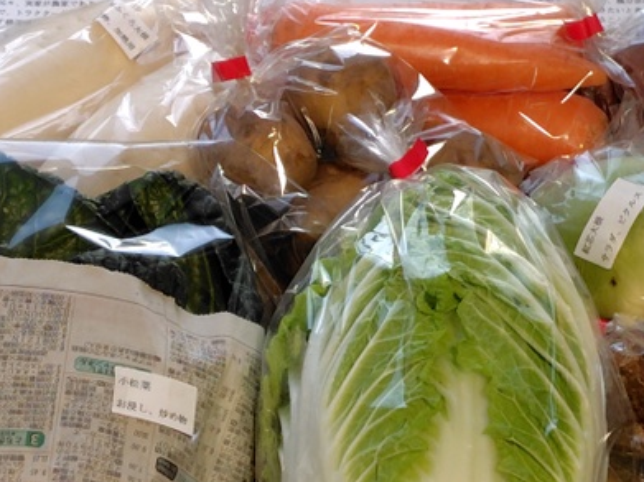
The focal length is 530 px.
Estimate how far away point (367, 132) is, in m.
0.230
